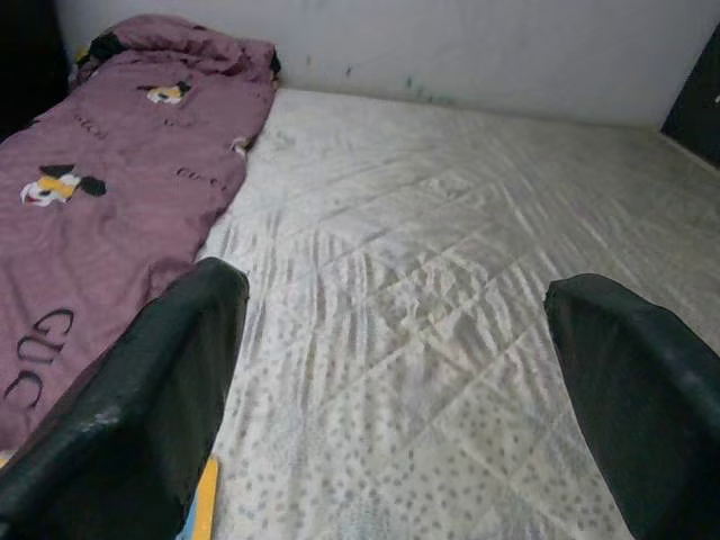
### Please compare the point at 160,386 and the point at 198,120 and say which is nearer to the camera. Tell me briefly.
the point at 160,386

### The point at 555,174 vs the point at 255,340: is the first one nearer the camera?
no

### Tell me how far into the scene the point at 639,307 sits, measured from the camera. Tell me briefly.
7.7 centimeters.

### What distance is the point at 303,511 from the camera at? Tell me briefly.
Somewhere near 41.5 centimeters.

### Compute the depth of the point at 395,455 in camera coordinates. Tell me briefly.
Estimated at 47.0 centimeters.

